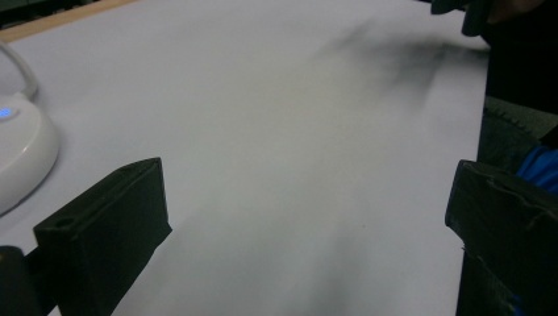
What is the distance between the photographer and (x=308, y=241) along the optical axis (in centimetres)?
17.8

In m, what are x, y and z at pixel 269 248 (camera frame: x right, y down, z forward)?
(-0.005, 0.055, 0.173)

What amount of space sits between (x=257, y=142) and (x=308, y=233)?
0.09m

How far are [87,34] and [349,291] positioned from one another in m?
0.42

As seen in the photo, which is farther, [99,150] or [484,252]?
[99,150]

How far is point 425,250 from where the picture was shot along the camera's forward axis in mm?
178

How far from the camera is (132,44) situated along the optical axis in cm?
34.8

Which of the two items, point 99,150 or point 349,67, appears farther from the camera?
point 349,67

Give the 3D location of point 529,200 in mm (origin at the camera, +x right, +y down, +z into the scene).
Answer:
(56, 10, 63)

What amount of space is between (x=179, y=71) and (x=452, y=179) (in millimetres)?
280

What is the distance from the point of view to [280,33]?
0.39 metres

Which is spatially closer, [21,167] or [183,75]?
[21,167]

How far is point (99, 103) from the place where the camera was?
26.4 centimetres

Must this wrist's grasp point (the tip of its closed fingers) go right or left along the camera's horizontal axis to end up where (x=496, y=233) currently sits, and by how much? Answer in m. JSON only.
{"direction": "right", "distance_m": 0.043}

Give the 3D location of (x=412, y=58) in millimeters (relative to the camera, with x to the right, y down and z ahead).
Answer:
(170, -125, 357)

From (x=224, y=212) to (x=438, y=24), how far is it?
459mm

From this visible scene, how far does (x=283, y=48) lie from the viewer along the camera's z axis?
1.184 feet

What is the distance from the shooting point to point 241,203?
19.5cm

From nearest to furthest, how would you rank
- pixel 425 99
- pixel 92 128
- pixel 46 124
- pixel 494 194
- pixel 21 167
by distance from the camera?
pixel 494 194
pixel 21 167
pixel 46 124
pixel 92 128
pixel 425 99

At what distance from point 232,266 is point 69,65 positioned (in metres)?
0.29

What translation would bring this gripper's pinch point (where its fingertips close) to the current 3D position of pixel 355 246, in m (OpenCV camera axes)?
(0.038, 0.049, 0.065)

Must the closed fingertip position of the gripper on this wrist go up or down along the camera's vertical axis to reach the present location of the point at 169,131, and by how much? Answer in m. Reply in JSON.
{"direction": "up", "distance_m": 0.029}

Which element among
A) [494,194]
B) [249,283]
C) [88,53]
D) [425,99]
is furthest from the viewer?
[88,53]

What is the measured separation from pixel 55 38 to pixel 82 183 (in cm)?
26.1

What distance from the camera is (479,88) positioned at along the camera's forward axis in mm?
316

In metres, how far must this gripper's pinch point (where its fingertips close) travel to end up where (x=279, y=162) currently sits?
0.11

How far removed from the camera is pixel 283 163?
0.22m
